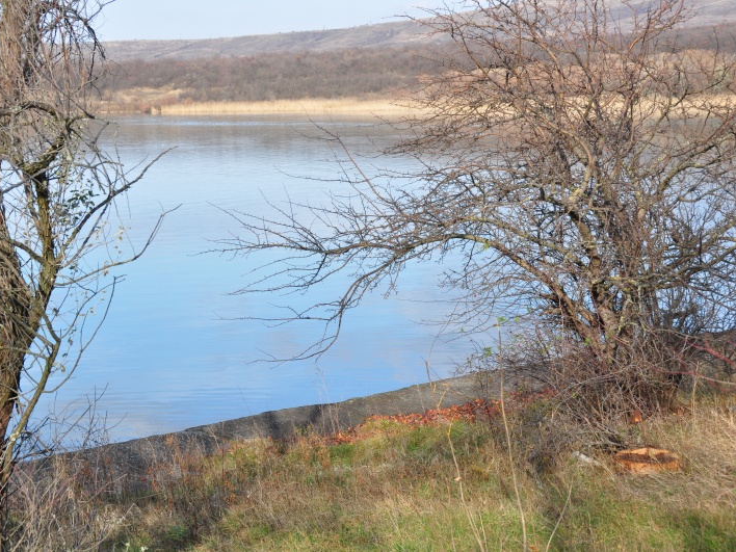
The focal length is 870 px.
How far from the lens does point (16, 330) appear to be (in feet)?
14.5

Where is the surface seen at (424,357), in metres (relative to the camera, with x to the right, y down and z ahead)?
(0.89, 1.28, 13.73)

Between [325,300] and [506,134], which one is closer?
[506,134]

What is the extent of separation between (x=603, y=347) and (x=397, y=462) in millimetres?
2177

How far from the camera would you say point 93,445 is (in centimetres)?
977

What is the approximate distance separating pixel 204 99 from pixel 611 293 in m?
54.0

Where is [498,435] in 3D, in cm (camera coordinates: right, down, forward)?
(115, 140, 769)

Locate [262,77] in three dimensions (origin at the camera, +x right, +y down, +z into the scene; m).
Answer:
(-7.65, -14.40, 63.12)

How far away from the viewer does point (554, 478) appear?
613 cm

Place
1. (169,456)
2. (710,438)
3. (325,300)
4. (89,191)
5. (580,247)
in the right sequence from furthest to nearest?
(325,300), (169,456), (580,247), (710,438), (89,191)

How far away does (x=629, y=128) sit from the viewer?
7.59 m

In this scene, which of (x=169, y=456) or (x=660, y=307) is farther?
(x=169, y=456)

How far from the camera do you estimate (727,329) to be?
8.51 meters

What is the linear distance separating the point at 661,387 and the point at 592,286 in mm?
1017

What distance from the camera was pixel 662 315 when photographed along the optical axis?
23.7 feet

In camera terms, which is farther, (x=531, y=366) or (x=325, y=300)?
(x=325, y=300)

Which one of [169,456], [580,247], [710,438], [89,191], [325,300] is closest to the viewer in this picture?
[89,191]

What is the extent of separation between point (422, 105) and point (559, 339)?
8.21 feet

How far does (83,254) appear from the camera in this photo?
4.50 m

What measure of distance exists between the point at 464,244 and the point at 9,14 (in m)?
4.72

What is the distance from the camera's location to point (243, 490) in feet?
25.0

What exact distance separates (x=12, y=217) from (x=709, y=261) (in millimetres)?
5270

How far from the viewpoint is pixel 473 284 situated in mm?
8547
